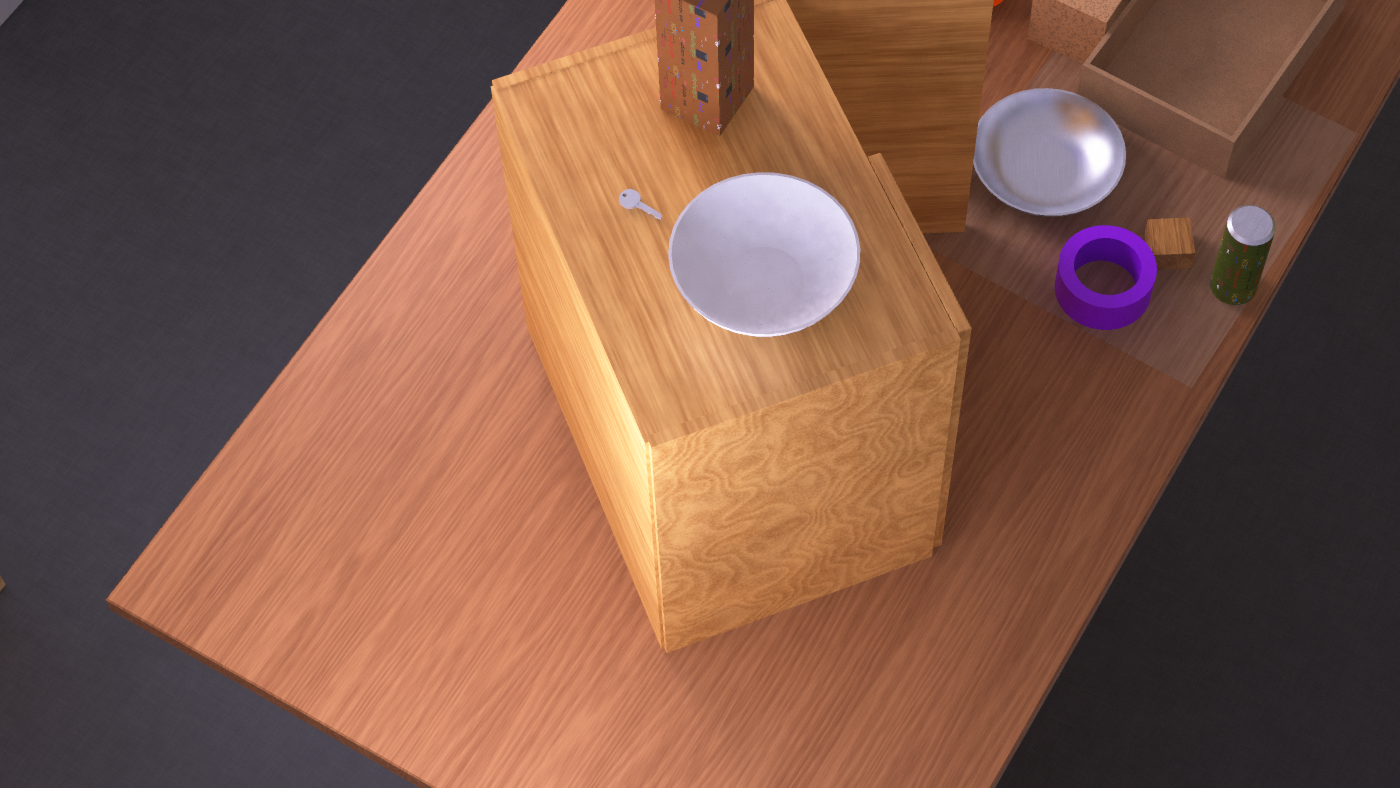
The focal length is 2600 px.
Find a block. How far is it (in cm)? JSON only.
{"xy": [1171, 242], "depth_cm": 296.7}
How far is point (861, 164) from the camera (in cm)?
251.0
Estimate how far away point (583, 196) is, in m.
2.498
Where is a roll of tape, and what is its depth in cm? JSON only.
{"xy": [1116, 252], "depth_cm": 297.3}
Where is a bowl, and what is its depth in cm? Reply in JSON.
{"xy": [764, 254], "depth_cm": 245.7}
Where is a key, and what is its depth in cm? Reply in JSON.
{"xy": [635, 202], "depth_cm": 248.9}
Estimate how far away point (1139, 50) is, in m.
3.136
